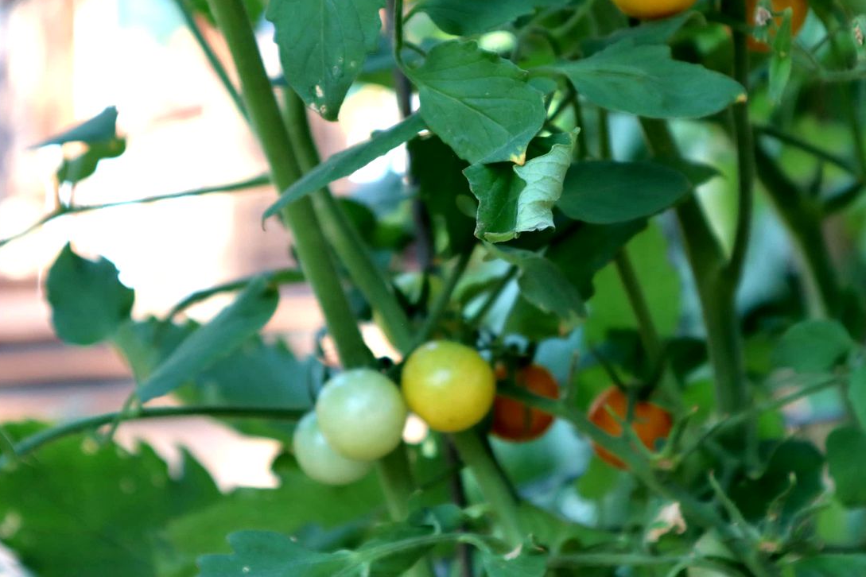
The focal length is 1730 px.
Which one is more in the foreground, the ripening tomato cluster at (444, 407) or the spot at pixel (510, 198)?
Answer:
It's the spot at pixel (510, 198).
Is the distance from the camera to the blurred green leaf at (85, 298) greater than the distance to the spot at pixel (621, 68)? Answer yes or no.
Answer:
yes
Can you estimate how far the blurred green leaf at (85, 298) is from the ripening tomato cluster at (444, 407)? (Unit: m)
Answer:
Roughly 0.125 meters in a straight line.
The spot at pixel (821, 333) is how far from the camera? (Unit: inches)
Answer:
Somewhere near 18.5 inches.
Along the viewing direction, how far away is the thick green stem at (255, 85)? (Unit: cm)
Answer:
About 45.5 centimeters from the camera.
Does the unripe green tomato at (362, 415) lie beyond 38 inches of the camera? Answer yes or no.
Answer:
no
